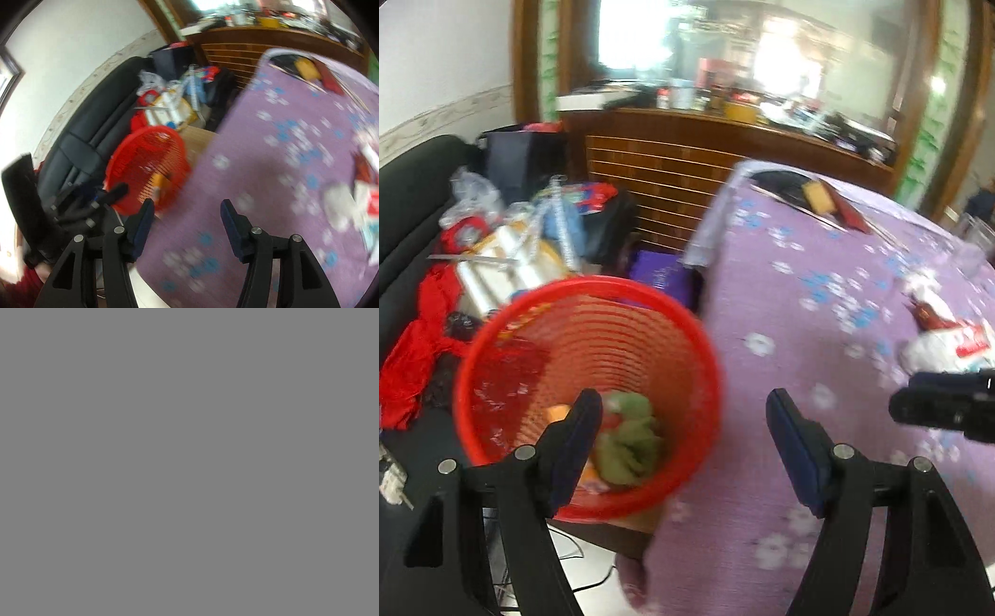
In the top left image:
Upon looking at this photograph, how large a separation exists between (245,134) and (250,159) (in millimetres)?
56

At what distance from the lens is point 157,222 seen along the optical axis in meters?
0.242

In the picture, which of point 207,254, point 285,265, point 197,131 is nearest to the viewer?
point 285,265

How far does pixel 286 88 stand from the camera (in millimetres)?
265

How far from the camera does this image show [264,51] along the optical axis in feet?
1.717

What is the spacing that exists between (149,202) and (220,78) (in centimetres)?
91.9

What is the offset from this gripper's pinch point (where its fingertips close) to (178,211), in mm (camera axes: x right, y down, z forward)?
(-16, 43, 106)

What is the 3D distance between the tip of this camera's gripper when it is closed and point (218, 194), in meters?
0.107

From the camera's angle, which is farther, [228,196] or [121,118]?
[121,118]

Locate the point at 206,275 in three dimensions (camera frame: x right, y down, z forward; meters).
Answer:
(0.028, 0.163, 0.165)

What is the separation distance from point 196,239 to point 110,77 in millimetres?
1212

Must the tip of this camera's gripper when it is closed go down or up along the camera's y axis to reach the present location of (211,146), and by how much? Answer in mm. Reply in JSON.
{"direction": "up", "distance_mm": 71}

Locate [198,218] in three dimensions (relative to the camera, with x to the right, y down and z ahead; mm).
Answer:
(18, 86, 216)

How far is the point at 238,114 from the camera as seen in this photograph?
286 millimetres

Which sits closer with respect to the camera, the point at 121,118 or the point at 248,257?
the point at 248,257

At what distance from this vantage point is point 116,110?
93.2cm

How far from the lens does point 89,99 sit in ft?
2.760

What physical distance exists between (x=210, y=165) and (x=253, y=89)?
235 millimetres

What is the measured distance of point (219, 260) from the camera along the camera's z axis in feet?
0.562

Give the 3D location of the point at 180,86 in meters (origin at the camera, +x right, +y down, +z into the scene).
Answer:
(-0.044, -0.503, 0.855)

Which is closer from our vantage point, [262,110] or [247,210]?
[247,210]

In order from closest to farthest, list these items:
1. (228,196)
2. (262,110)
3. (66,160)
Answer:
(228,196) → (262,110) → (66,160)

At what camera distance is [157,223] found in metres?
0.242

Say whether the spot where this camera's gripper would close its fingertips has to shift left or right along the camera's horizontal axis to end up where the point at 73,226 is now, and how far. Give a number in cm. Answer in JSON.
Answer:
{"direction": "left", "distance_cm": 11.4}

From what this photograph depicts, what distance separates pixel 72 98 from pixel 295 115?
4.553 feet

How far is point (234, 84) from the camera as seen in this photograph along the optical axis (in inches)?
34.70

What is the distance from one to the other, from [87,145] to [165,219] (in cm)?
95.8
